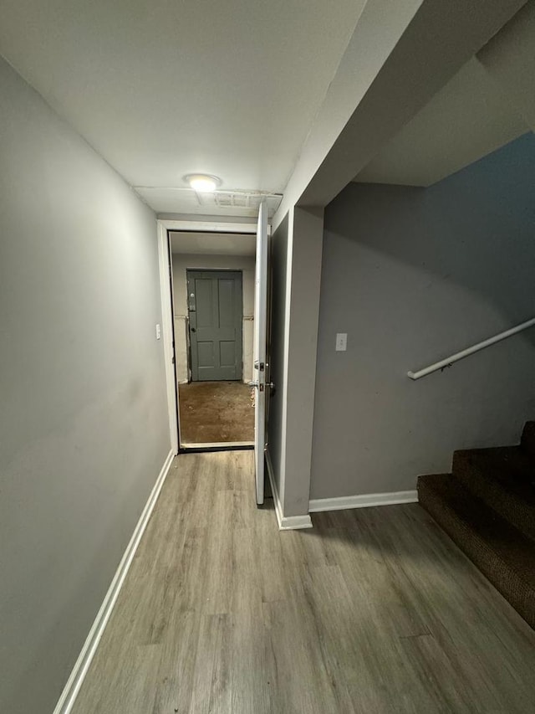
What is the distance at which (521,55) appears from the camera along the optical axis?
1.65ft

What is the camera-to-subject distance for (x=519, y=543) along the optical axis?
138 centimetres

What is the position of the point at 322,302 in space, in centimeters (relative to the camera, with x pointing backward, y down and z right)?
(-152, -31, 31)

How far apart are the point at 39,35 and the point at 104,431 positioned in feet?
4.23

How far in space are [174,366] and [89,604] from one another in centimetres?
161

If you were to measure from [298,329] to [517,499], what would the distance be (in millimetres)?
1551

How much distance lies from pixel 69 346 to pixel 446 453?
2.28 meters

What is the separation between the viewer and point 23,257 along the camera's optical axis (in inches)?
30.7

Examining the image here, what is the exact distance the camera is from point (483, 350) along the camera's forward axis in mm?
1721

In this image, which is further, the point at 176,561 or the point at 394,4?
the point at 176,561

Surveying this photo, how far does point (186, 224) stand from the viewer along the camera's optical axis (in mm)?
2092

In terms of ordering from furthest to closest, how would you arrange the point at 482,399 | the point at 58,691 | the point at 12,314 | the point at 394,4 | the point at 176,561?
the point at 482,399 > the point at 176,561 > the point at 58,691 > the point at 12,314 > the point at 394,4

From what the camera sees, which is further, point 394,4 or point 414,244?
point 414,244

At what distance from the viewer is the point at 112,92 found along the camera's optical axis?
0.84 meters

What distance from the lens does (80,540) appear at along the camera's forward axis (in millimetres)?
1041

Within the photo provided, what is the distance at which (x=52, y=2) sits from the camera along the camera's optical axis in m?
0.58

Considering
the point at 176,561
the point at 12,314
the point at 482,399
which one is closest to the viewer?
the point at 12,314

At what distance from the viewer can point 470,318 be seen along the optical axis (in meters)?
1.65

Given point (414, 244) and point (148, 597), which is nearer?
point (148, 597)

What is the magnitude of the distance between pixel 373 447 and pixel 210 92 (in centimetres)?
192

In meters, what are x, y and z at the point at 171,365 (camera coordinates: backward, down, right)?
(-2.38, 0.07, -0.85)

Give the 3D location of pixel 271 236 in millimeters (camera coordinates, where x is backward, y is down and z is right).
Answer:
(-2109, -948, 30)

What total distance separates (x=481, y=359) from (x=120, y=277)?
2229 millimetres
